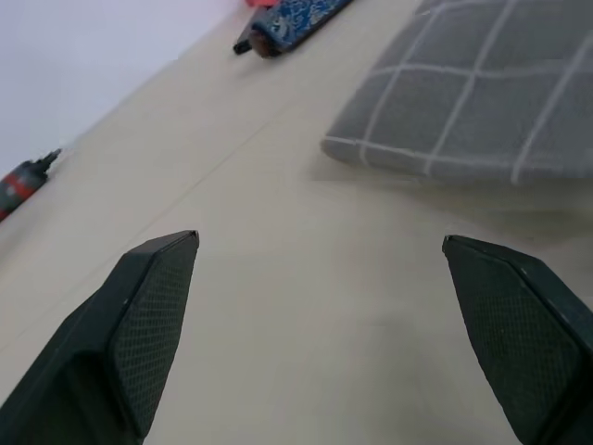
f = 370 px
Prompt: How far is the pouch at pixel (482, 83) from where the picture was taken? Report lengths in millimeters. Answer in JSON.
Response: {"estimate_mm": 134}

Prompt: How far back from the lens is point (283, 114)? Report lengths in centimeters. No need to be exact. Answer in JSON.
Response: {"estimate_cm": 26}

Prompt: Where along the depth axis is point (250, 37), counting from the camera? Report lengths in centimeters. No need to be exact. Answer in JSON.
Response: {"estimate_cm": 34}

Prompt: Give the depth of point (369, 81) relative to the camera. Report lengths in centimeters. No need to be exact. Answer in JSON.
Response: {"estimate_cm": 17}

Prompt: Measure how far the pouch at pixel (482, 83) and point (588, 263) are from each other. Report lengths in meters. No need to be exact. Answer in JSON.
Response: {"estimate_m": 0.07}

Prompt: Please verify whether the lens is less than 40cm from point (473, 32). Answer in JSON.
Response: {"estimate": true}

